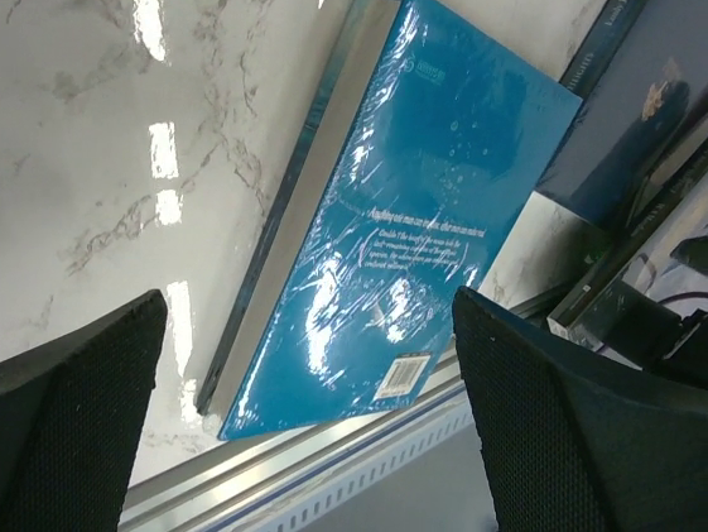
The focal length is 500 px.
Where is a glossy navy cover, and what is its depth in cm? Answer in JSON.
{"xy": [457, 130], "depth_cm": 22.2}
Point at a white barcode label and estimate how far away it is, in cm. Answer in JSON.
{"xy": [403, 374], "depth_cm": 30.4}
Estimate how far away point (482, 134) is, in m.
0.232
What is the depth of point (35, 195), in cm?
16.2
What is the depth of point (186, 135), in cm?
18.1
